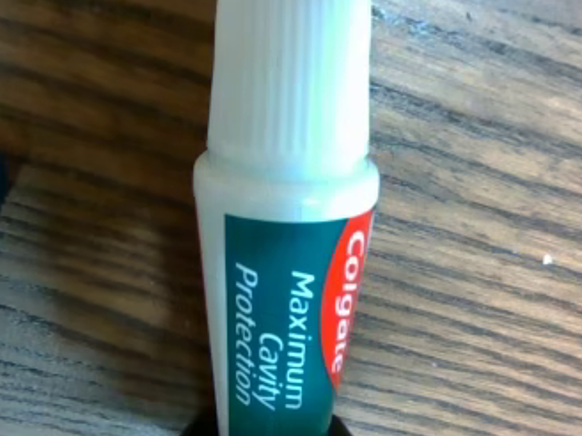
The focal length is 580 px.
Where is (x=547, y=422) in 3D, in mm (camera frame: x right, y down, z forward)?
(45, 36, 103)

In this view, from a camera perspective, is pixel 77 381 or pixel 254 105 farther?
pixel 77 381

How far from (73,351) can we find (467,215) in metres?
0.063

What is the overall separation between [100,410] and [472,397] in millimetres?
62

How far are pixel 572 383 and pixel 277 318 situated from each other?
0.064 m

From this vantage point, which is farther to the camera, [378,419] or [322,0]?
[378,419]

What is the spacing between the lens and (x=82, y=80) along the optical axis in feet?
0.242

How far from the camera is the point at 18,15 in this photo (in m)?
0.070

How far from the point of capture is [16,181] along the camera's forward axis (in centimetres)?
7.7

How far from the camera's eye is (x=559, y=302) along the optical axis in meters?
0.095

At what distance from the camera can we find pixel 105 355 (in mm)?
88

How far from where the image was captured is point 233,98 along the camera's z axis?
6.2cm

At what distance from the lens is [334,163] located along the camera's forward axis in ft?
0.204

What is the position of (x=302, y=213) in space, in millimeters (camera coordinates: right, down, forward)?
(1, 0, 61)

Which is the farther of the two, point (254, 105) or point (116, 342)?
point (116, 342)

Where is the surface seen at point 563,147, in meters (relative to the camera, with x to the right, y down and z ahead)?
(0.039, -0.010, 0.085)

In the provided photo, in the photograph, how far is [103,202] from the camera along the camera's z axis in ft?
0.261

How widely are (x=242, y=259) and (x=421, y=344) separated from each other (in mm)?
44

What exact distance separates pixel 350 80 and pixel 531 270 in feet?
0.161

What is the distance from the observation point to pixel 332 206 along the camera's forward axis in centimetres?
6.2

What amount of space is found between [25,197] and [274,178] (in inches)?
1.52
